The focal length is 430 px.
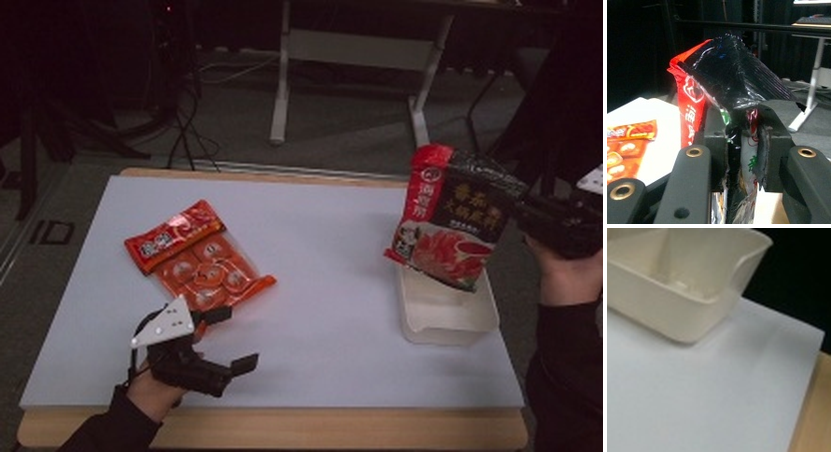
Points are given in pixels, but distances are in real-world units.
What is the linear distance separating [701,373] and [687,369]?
0.49 inches

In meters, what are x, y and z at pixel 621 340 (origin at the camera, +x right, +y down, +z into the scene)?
(-0.086, 0.000, 0.379)

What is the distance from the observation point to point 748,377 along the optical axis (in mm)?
404

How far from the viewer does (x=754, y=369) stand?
16.63 inches

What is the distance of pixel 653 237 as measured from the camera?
1.534 feet

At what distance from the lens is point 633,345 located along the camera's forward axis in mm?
378

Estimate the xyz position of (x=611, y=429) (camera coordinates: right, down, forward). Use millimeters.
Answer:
(-71, 60, 279)

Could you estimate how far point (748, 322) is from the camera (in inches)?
20.07

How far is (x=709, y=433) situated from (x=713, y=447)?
0.57 inches

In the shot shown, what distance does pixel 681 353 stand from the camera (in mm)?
397

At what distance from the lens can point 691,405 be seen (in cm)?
33.7

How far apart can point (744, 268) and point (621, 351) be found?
13.6cm

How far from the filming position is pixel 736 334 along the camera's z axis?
47.2 cm

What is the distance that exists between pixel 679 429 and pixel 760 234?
244mm

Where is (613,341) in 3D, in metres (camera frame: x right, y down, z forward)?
(-0.092, 0.001, 0.372)

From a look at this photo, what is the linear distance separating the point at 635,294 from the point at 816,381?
0.689 feet

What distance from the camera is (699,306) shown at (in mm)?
381

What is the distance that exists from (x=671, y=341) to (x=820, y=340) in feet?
0.66
